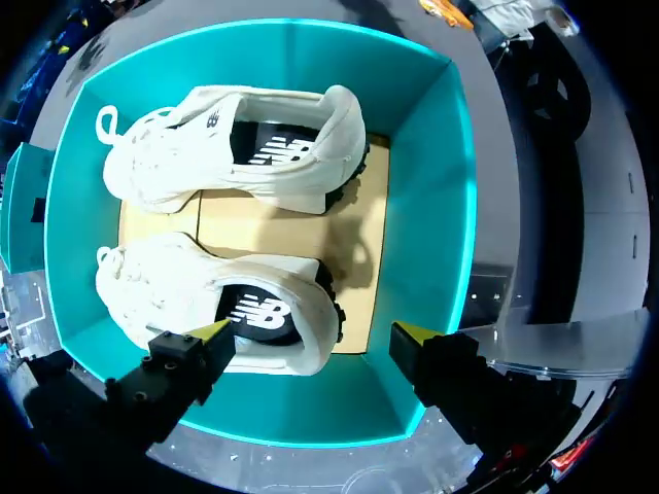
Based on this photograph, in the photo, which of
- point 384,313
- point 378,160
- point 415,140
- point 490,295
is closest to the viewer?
point 415,140

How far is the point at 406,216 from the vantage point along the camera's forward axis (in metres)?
0.187

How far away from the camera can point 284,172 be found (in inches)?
5.26

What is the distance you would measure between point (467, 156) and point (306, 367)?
165 millimetres

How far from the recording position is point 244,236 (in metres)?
0.226

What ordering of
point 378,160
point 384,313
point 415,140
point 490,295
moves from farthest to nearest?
point 490,295 > point 378,160 > point 384,313 > point 415,140

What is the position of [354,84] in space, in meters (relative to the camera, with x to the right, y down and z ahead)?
(0.029, -0.138, 0.149)

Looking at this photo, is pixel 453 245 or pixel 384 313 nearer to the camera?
pixel 453 245

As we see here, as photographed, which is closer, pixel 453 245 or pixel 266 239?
pixel 453 245

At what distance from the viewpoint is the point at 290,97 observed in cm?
13.4

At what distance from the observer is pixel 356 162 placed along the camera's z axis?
148mm

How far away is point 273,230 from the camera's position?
0.749 ft

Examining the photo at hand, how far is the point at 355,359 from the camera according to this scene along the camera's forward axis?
22.7 centimetres

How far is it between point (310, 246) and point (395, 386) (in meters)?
0.164

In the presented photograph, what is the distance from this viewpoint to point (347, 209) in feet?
0.765

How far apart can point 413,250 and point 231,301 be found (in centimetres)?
16.3

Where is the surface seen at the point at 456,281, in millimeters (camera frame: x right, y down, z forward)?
(80, 21, 109)

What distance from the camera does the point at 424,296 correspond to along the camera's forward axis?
142 mm

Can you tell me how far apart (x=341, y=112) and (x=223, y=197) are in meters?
0.169

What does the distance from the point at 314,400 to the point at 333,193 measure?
195 mm

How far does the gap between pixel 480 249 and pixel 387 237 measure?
168mm

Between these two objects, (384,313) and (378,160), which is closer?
(384,313)

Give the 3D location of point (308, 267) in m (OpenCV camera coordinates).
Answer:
(-0.012, 0.022, 0.212)
